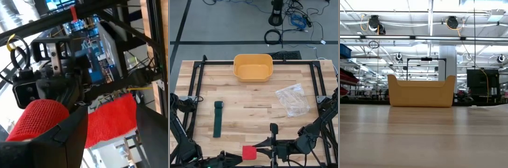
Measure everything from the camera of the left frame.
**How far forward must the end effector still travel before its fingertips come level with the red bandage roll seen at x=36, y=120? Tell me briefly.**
About 18 millimeters.

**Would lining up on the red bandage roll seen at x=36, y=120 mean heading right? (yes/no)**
No

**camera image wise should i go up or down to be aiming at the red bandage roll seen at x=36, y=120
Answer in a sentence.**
Go down.

